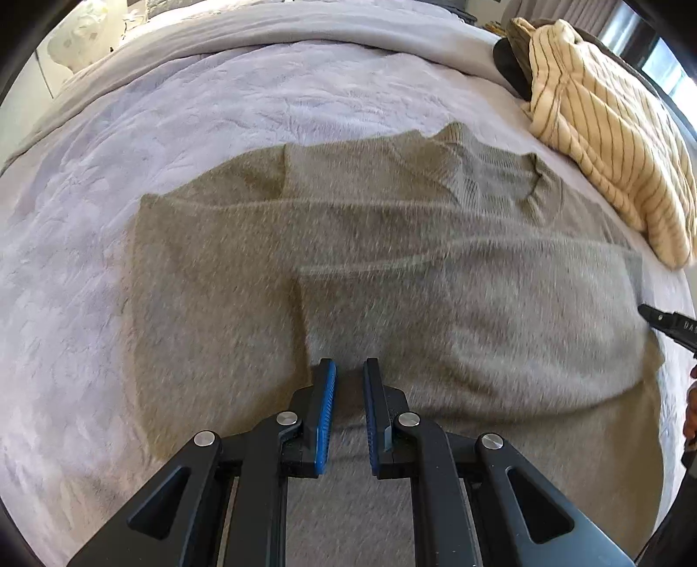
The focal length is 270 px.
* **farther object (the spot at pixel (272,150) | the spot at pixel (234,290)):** the spot at pixel (272,150)
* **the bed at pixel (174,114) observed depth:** 0.173 metres
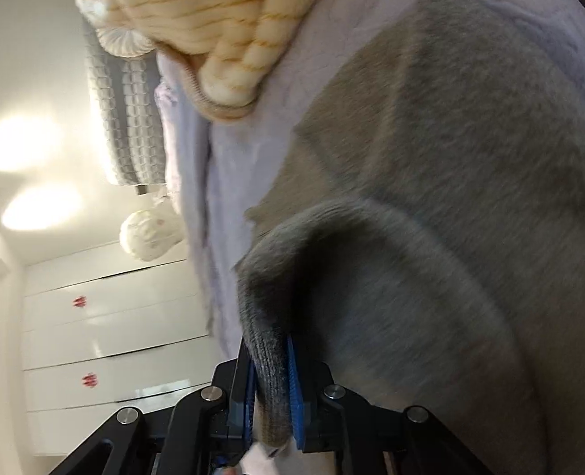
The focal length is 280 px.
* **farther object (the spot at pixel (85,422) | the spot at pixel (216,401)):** the spot at pixel (85,422)
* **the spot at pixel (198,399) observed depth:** 0.068 metres
